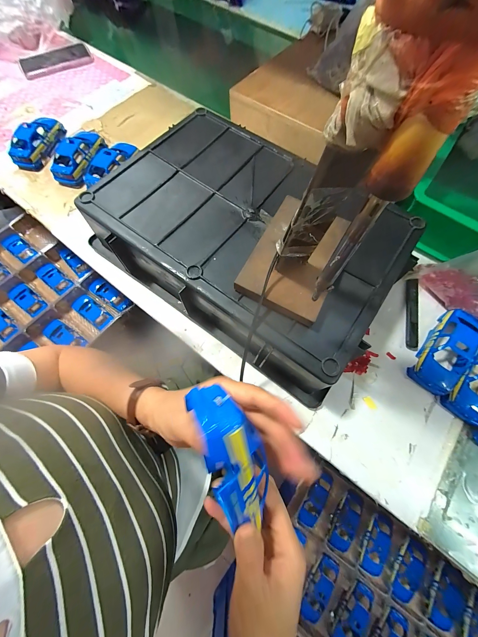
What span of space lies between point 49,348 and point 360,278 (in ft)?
1.388

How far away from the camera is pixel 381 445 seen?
29.8cm

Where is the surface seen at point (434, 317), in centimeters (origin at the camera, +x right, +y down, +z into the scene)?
(31.1, -0.2, 35.5)

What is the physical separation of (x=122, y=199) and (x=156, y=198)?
0.045 meters

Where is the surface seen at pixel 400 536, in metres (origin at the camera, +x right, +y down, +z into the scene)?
(0.397, 0.535, 0.550)

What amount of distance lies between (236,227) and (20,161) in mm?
486

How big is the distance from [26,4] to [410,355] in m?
1.113

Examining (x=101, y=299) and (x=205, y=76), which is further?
(x=205, y=76)

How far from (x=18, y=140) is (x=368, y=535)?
1180 mm

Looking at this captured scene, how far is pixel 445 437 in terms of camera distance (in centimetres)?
30.0

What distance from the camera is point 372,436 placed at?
0.987 ft

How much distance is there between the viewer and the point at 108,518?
0.627 ft

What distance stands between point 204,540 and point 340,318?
41.2cm

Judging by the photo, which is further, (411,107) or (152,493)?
(152,493)

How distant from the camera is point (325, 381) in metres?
0.243

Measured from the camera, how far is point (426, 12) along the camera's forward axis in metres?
0.071

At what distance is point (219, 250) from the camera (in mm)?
295

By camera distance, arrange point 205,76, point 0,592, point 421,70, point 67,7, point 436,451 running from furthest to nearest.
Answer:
point 205,76 > point 67,7 > point 436,451 > point 0,592 > point 421,70

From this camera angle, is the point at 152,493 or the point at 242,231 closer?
the point at 152,493

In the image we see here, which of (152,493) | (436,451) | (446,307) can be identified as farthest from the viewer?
(446,307)

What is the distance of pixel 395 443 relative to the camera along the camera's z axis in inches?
11.75

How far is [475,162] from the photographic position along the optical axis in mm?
468

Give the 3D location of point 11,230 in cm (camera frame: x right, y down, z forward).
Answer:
(-64.8, -25.2, 66.6)
